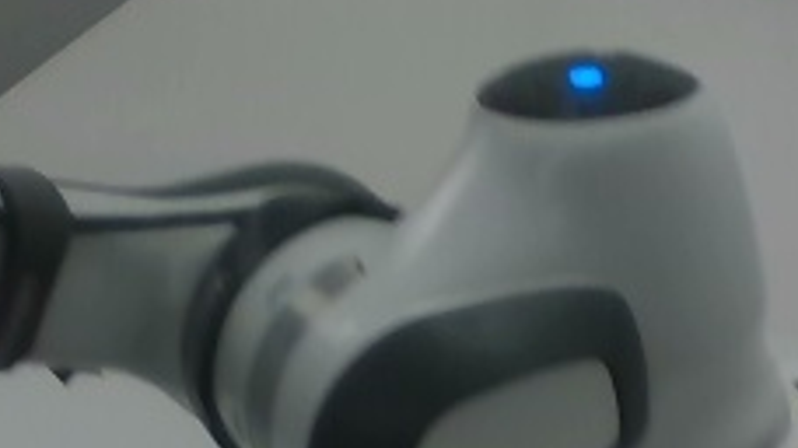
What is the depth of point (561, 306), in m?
0.63
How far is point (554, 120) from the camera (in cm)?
63.1
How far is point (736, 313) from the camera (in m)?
0.67
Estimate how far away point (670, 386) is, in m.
0.67
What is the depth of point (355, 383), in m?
0.62
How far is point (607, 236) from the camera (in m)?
0.64
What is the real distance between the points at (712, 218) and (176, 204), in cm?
17.8
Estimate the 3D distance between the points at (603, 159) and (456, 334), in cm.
6.9
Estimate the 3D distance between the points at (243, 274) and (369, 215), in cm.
4.6
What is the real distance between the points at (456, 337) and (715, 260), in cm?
9.3
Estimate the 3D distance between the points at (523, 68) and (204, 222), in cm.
12.0
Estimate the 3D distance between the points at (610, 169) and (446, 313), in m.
0.07
